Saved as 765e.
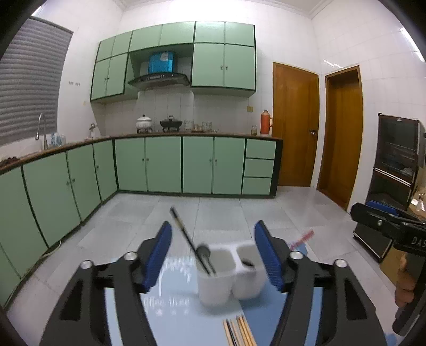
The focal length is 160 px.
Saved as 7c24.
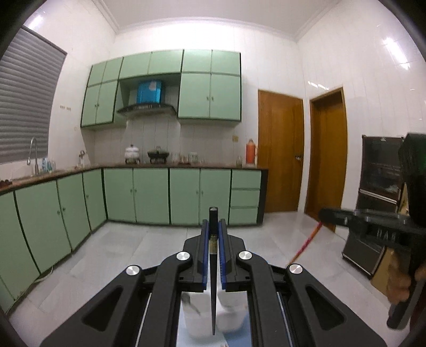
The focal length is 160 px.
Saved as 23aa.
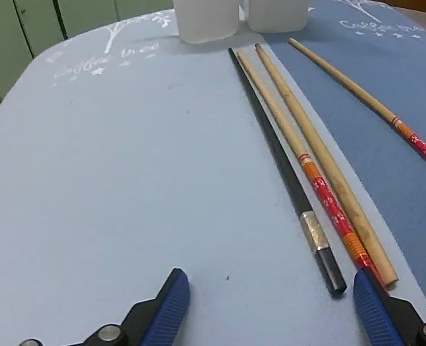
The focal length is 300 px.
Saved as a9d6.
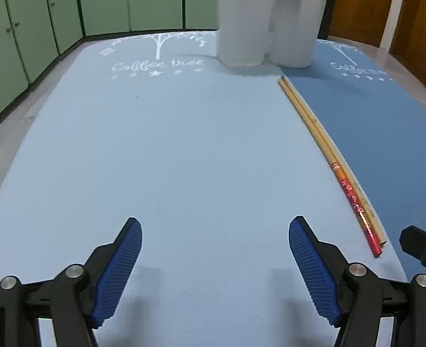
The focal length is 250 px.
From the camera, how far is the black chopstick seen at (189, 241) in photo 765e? 0.28m.
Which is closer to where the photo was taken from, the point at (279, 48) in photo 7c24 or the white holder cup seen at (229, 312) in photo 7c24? The white holder cup seen at (229, 312) in photo 7c24.
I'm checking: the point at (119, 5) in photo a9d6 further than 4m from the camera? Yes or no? No.
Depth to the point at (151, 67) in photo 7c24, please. 1.67m.
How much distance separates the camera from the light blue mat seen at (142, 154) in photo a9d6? 0.21m.
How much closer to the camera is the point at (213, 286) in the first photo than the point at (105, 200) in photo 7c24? 1.60m.
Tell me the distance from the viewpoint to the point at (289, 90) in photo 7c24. 2.29m.
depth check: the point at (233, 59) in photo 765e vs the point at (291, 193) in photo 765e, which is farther The point at (291, 193) in photo 765e.
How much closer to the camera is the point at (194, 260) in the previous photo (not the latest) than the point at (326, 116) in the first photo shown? 1.90m.
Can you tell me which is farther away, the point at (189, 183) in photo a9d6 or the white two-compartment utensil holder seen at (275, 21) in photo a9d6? The white two-compartment utensil holder seen at (275, 21) in photo a9d6.
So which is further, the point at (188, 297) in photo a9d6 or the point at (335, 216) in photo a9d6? The point at (335, 216) in photo a9d6.
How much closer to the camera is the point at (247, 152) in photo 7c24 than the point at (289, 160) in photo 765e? 0.37m.
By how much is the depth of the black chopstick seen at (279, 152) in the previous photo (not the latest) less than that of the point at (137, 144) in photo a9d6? 0.05m.
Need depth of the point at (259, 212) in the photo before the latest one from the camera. 0.14m.
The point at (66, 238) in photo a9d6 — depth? 0.15m.
